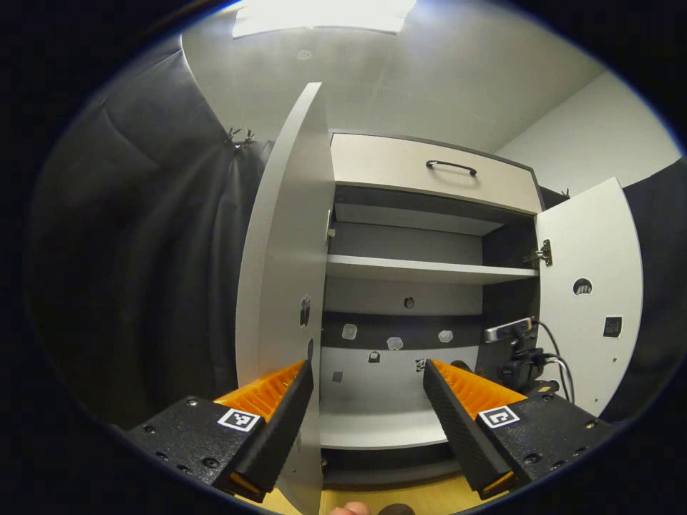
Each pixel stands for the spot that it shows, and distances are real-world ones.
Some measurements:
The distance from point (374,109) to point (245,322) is 215.9 cm.
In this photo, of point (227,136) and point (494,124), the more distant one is point (494,124).
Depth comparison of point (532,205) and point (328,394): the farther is point (328,394).
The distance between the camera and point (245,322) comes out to 11.3 cm.
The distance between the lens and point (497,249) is 57.6 cm.
